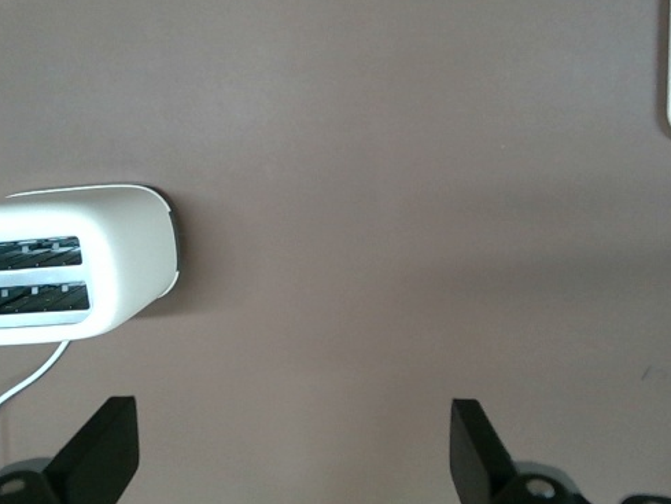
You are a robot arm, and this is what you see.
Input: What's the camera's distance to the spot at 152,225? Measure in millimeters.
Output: 545 millimetres.
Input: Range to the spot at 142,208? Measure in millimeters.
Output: 543 millimetres.
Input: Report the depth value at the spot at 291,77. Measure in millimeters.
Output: 578 millimetres.
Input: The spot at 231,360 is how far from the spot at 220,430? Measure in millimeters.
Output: 95 millimetres.
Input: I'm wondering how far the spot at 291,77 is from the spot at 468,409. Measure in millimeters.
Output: 504 millimetres.
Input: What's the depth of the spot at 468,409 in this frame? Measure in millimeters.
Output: 139 millimetres.
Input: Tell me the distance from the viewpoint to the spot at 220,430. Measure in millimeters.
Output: 669 millimetres.
